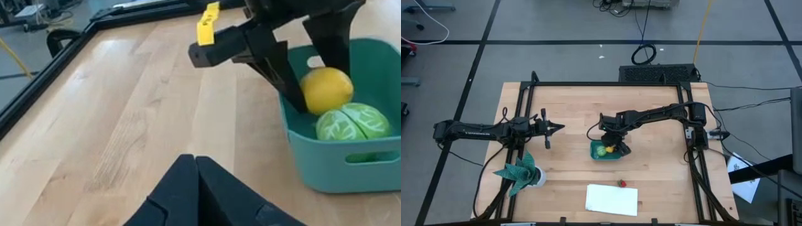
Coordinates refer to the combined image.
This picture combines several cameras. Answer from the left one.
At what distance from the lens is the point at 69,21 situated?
336.6 cm

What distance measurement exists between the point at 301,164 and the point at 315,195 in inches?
1.08

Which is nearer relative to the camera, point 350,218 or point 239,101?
point 350,218

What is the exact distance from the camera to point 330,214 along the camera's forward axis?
0.881 feet

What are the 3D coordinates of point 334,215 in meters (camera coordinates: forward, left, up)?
(0.267, -0.096, -0.074)

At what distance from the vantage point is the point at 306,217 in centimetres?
26.8

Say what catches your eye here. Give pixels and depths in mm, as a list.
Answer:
- teal tupperware (372, 164): 255 mm
- yellow lemon (327, 88): 311 mm

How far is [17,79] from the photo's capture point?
2649 millimetres

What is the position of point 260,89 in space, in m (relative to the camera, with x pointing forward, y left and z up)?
(0.425, -0.069, 0.027)

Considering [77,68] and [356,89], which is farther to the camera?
[77,68]

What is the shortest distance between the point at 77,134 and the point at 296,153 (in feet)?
0.85

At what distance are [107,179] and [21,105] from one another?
23.4cm

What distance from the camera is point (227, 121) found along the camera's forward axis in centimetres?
38.4

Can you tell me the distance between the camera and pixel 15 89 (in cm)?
250.2

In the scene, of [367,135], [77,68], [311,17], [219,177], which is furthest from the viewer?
[77,68]

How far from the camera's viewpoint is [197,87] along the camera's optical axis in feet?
1.50

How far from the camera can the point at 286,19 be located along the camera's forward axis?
0.974 feet

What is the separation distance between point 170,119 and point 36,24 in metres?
3.64
